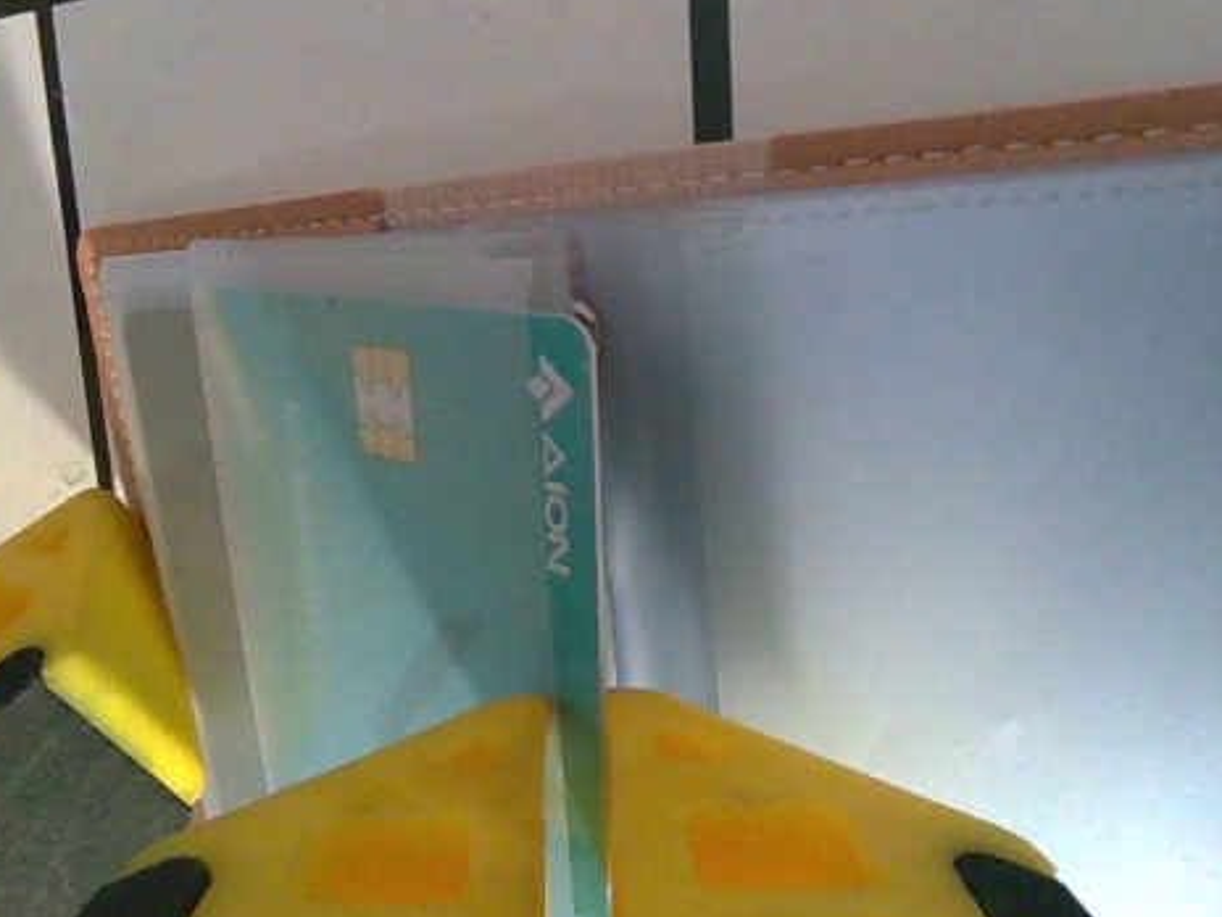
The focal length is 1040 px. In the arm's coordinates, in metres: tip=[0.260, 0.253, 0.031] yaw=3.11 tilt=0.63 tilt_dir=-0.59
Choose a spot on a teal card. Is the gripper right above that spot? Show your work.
Teal card: at (409, 515)
Going straight down, the gripper lands at: (649, 688)
Error right in the image ≈ -0.025 m
Error up in the image ≈ 0.016 m
Image right, in the arm's axes = (cos(yaw), sin(yaw)) = (cos(3.11), sin(3.11)) = (-1.000, 0.032)
Image up, in the arm's axes = (-sin(yaw), cos(yaw)) = (-0.032, -1.000)
Move = error right · image right + error up · image up = -0.025 · (-1.000, 0.032) + 0.016 · (-0.032, -1.000) = (0.024, -0.017) m
New position = tip + move = (0.260, 0.253) + (0.024, -0.017) = (0.284, 0.236) m
Distance to move = √(0.024² + (-0.017)²) = 0.029 m
Lined up (within 0.02 m)? 0.029 ≥ 0.02, so no
